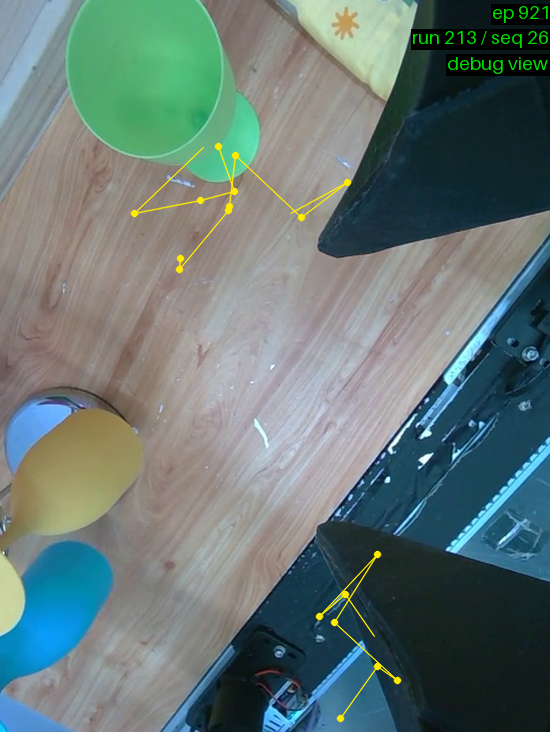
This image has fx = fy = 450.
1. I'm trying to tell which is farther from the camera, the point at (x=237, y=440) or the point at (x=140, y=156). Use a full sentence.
Between the point at (x=237, y=440) and the point at (x=140, y=156), the greater distance from the camera belongs to the point at (x=237, y=440).
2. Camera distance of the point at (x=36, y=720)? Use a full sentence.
Measured from the camera, the point at (x=36, y=720) is 25.1 inches away.
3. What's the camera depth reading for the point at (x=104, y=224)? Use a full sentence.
Looking through the camera, the point at (x=104, y=224) is about 16.5 inches away.
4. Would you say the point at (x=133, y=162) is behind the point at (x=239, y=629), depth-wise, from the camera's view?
nope
